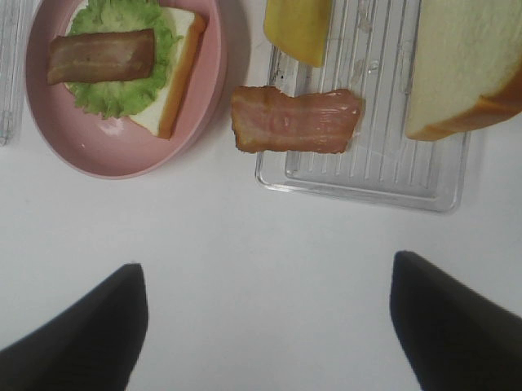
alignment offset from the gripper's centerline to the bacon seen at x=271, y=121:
right 1 cm; up 1 cm
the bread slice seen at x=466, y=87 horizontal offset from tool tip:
right 11 cm
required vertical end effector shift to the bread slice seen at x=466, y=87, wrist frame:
up 4 cm
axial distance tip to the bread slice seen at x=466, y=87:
11 cm
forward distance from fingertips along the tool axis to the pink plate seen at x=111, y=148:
27 cm
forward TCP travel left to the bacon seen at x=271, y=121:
18 cm
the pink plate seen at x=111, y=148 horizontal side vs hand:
left
